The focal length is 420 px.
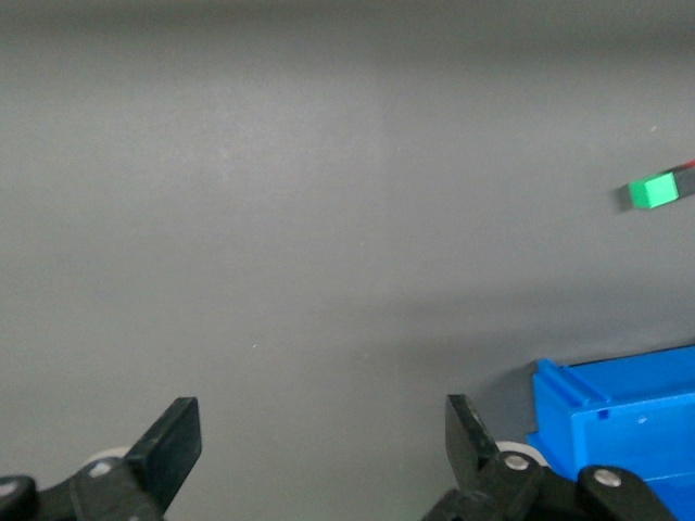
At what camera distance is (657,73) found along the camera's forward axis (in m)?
0.549

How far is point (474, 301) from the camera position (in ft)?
1.947

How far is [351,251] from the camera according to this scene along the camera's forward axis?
1.905 feet

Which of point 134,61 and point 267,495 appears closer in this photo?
point 134,61

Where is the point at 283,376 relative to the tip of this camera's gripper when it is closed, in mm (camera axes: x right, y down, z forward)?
(-86, 98, 442)

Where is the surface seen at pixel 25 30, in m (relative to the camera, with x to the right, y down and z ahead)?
(-0.412, -0.297, 0.531)

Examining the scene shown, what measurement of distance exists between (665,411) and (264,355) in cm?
59.5

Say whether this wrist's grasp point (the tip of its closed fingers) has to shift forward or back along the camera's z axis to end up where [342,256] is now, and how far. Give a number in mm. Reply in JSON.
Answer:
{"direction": "forward", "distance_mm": 417}

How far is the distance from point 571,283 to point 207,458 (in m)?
0.588

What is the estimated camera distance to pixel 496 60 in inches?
21.44

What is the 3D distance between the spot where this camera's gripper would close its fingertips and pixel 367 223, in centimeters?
42.9

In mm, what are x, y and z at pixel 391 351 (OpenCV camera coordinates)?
(58, 123, 603)

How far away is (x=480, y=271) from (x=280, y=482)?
0.431 meters

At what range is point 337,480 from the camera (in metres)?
0.632

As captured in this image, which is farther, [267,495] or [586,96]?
[267,495]

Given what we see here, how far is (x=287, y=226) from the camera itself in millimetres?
574

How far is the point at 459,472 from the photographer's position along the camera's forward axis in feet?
0.437

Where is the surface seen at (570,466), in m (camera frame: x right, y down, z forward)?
(0.267, 0.244, 0.506)

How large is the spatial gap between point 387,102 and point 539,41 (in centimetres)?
21.2

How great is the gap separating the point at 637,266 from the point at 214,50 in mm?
646

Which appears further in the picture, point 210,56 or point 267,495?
point 267,495

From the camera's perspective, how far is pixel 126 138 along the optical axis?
55.3 centimetres

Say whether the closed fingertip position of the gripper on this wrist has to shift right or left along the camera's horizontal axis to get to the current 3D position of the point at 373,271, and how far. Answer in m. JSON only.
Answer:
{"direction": "right", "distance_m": 0.041}

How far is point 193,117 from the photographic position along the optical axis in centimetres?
55.0

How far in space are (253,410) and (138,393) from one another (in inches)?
6.64
